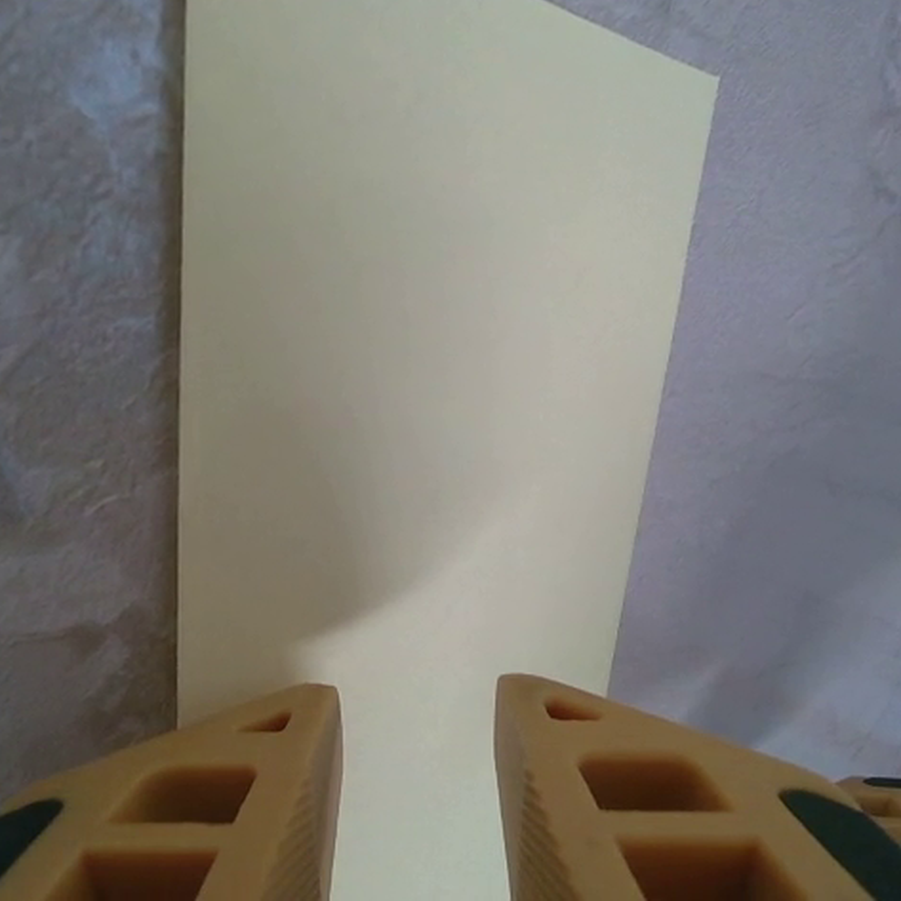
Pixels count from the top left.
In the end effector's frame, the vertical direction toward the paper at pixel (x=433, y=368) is up.
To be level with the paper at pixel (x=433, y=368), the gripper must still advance 2.8 cm.
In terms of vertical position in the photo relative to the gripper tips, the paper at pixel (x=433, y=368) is further up.
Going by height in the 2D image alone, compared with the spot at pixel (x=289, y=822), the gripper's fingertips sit higher.
